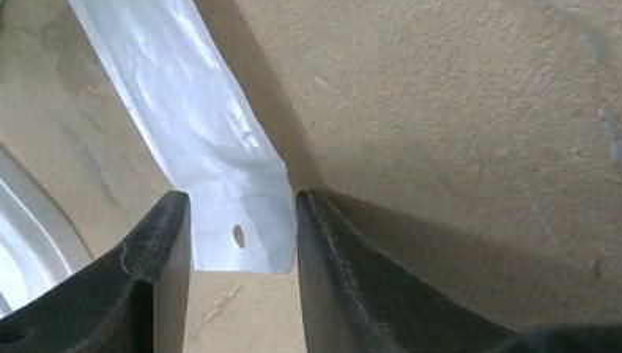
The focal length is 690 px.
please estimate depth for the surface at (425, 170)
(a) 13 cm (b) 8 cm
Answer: (a) 13 cm
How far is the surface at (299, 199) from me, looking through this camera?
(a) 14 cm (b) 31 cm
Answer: (a) 14 cm
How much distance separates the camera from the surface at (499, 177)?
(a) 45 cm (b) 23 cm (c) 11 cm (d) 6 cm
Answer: (c) 11 cm
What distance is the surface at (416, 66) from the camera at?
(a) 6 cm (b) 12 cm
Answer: (b) 12 cm
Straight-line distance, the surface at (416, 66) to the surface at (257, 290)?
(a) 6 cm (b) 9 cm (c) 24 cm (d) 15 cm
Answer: (b) 9 cm
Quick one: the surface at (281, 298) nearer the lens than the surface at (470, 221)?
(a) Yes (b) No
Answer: (b) No
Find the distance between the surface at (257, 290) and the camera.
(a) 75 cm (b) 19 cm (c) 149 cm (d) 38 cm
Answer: (b) 19 cm
